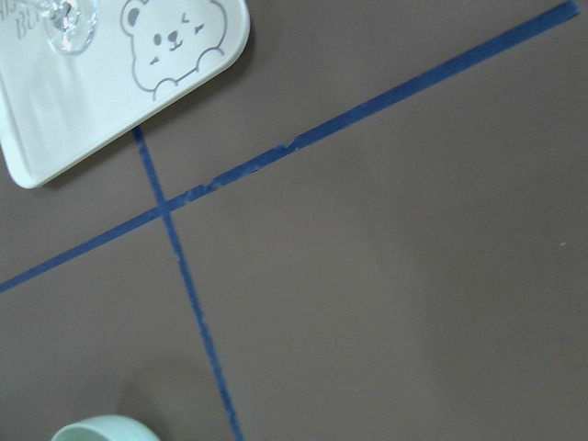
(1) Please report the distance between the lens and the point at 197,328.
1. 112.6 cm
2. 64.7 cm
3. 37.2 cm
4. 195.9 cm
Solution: 3. 37.2 cm
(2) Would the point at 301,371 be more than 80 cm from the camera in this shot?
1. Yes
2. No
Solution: 2. No
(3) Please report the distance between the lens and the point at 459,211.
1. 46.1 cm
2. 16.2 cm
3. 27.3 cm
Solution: 3. 27.3 cm
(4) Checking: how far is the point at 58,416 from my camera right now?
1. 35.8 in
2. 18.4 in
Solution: 2. 18.4 in
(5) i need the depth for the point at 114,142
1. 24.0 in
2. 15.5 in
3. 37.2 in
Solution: 2. 15.5 in
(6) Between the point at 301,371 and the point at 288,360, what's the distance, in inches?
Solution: 0.5 in
